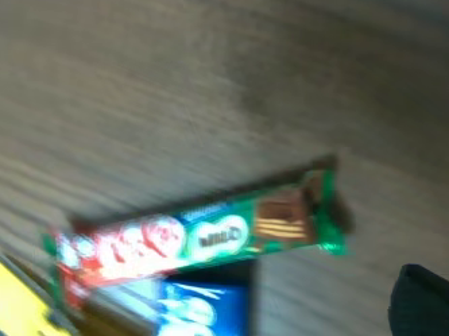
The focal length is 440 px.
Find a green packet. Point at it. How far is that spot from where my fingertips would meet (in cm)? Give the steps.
Where the fingertips would meet: at (182, 286), depth ≈ 9.5 cm
Green packet: at (268, 220), depth ≈ 18.9 cm
Ahead = object depth - fingertip depth = 18.9 - 9.5 = 9.4 cm
Right of the fingertips ≈ 3.6 cm
Down from the fingertips ≈ 0.5 cm
Total distance = √(ahead² + right² + down²) = √(9.4² + 3.6² + 0.5²) = 10.1 cm
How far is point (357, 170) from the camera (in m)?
0.20
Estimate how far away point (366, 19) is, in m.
0.21
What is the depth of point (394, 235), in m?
0.20
